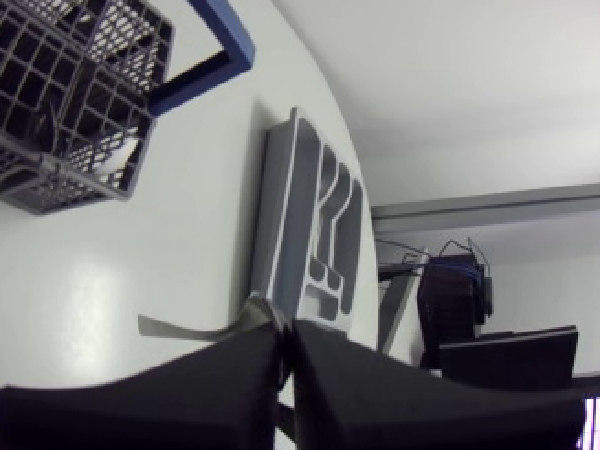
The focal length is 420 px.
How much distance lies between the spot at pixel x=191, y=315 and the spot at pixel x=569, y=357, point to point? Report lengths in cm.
119.3 centimeters
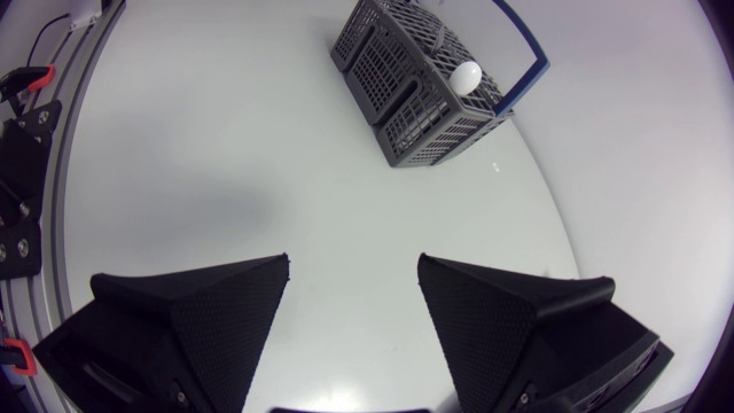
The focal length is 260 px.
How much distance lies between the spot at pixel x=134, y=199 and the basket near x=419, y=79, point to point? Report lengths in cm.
28.6 centimeters
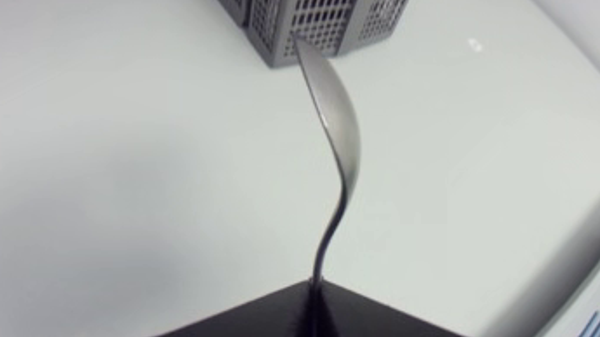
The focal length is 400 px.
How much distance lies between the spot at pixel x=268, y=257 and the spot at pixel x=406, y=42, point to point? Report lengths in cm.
27.5 centimeters
